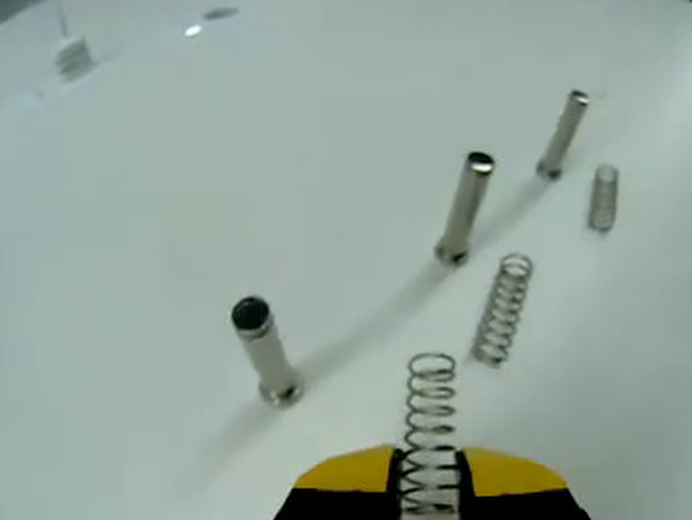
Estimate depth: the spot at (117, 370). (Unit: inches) It's 6.4 in away.
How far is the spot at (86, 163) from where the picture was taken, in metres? That's 0.243 m.
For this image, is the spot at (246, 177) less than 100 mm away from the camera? no
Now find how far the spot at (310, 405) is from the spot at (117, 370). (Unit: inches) It comes to 3.4 in.
